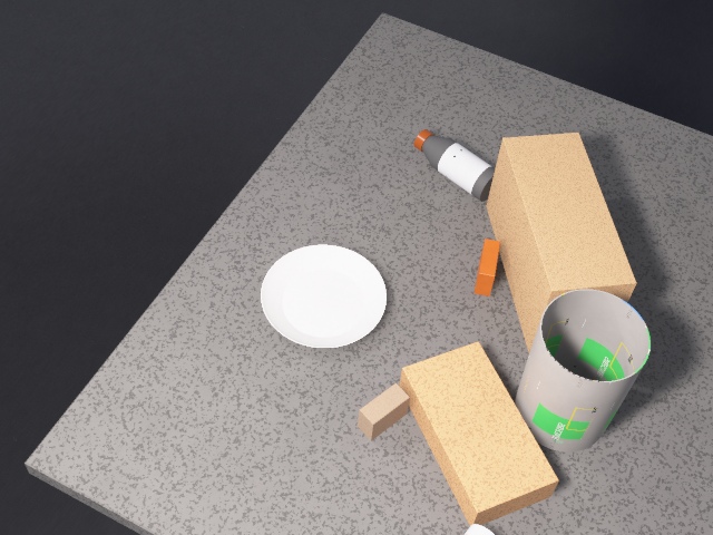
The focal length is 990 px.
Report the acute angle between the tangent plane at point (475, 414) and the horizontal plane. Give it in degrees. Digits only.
0
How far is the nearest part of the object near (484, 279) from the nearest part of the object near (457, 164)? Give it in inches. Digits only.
3.5
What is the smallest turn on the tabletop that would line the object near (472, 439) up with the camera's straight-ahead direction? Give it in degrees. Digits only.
27
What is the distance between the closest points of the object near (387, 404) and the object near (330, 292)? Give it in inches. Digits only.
3.2
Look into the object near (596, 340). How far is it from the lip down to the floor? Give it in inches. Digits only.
6.5
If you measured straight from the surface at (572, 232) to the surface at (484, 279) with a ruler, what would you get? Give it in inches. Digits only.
5.3
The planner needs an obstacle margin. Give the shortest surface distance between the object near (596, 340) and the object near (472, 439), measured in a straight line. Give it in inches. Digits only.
0.4
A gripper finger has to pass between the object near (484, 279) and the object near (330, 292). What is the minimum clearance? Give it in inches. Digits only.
4.6
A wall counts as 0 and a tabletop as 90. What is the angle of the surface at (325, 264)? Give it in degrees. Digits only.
60
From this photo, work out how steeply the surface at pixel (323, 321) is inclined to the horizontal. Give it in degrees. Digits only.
0
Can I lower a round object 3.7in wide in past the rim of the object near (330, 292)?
yes
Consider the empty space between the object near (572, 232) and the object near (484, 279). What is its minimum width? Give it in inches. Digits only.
0.4
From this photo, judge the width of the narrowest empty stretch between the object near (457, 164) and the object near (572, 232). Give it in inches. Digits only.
0.3
